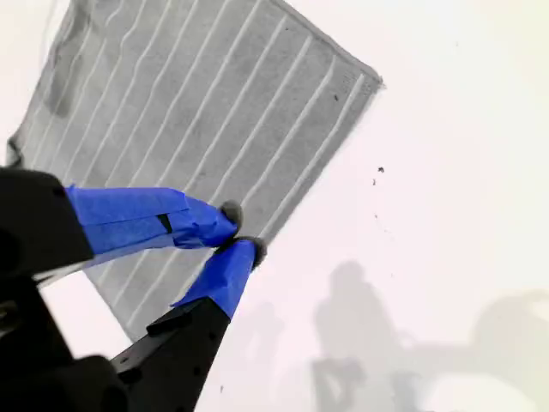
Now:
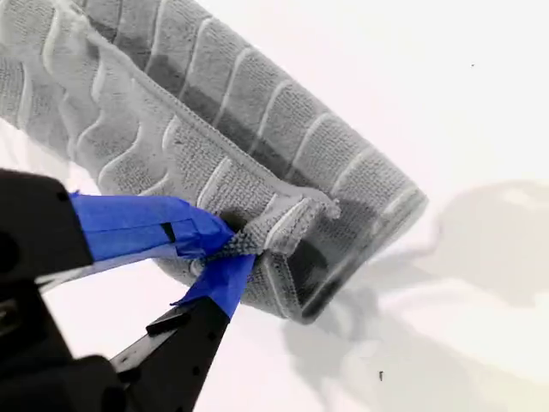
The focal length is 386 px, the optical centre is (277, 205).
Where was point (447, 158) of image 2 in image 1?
[286, 265]
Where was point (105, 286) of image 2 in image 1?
[63, 291]
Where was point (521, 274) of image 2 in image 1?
[311, 358]
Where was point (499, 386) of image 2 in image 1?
out of view
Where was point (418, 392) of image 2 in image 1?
out of view
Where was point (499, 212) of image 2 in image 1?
[309, 311]
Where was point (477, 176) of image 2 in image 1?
[300, 282]
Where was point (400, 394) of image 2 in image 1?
out of view
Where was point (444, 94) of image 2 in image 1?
[290, 225]
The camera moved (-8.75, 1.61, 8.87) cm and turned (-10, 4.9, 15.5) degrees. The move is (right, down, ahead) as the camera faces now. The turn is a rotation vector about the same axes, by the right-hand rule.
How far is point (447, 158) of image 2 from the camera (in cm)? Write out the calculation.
Same point in image 1: (286, 265)
Lens distortion: small
With the camera's turn undone = (286, 265) rotated by (10, -4.9, -15.5) degrees = (260, 198)
Shift in x = 260 - 447 = -187 px
Pixels from centre = 260 - 277 = -17 px
Depth = (focal length · move right - pixels from centre · move ahead) / shift = (386 · (-8.75) - (-17) · 8.87) / (-187) = (-3377.5 - (-150.79)) / (-187) = -3226.71 / (-187) = 17.3 cm
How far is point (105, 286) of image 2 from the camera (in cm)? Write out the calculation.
Same point in image 1: (63, 291)
Lens distortion: small
With the camera's turn undone = (63, 291) rotated by (10, -4.9, -15.5) degrees = (50, 284)
Shift in x = 50 - 105 = -55 px
Pixels from centre = 50 - 277 = -227 px
Depth = (focal length · move right - pixels from centre · move ahead) / shift = (386 · (-8.75) - (-227) · 8.87) / (-55) = (-3377.5 - (-2013.49)) / (-55) = -1364.01 / (-55) = 24.8 cm
